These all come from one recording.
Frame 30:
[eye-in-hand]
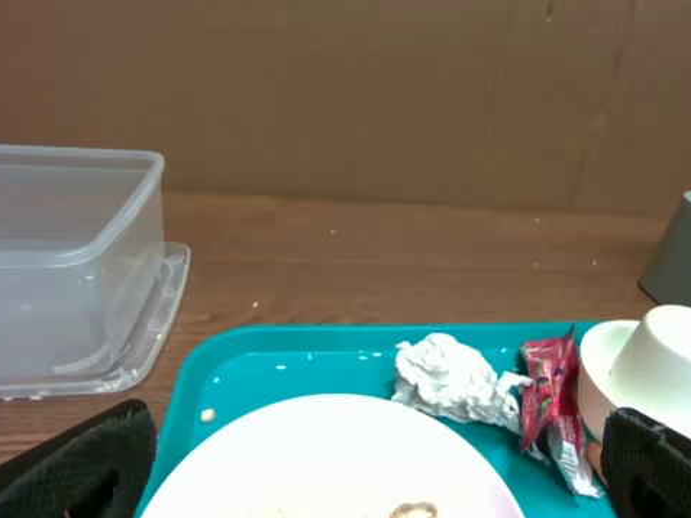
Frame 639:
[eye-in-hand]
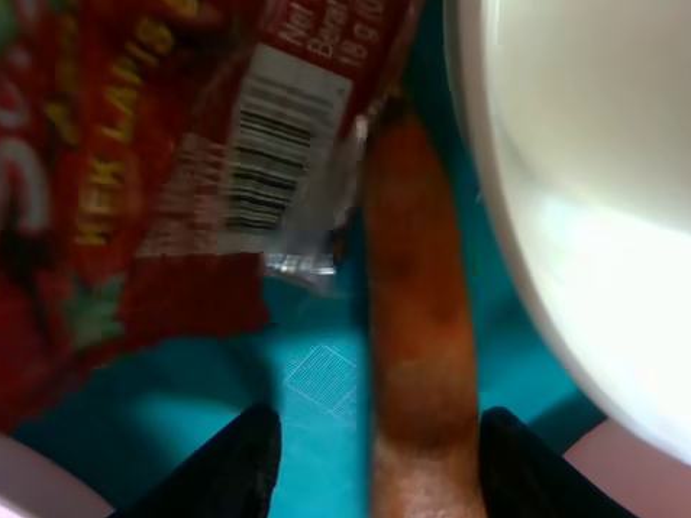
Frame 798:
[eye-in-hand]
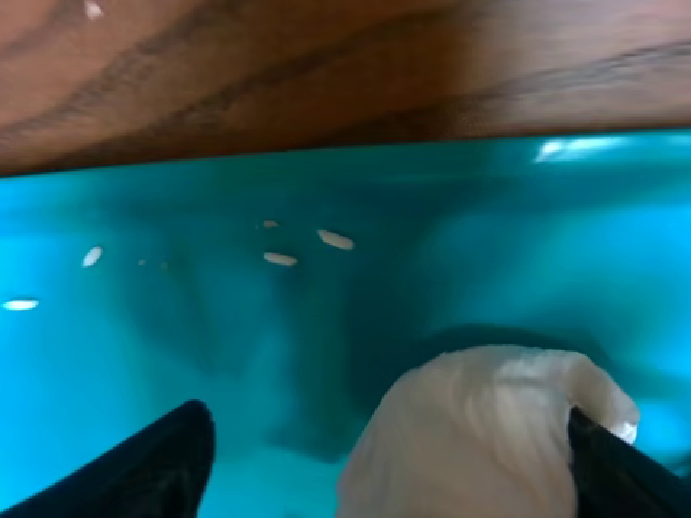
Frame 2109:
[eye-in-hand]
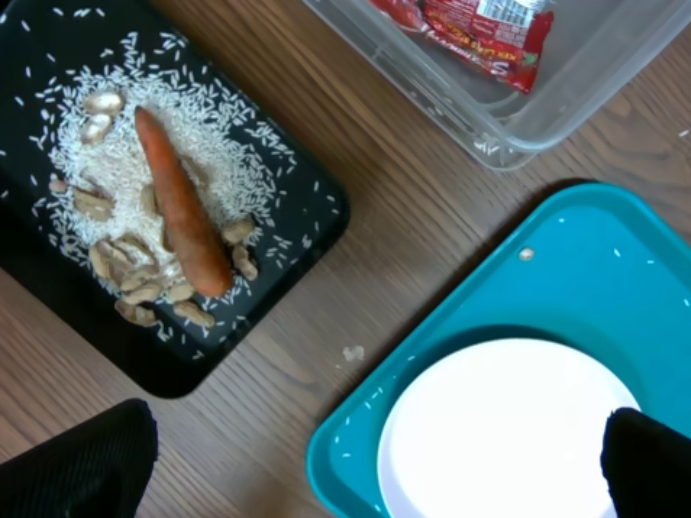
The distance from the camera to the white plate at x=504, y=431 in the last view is 12.8 inches.
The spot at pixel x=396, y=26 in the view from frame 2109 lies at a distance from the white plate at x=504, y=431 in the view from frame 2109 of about 11.1 inches.
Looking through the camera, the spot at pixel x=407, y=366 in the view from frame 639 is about 2.9 inches away.
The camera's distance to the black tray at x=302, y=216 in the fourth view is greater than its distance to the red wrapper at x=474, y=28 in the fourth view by 2.1 inches.
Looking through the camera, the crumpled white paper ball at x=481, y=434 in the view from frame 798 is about 3.2 inches away.
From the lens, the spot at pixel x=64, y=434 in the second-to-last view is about 4.9 inches away.
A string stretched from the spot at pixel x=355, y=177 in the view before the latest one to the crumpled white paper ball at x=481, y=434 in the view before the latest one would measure 2.0 inches.
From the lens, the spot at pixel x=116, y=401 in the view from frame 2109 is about 14.4 inches away.
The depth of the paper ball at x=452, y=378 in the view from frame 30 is 11.7 inches.
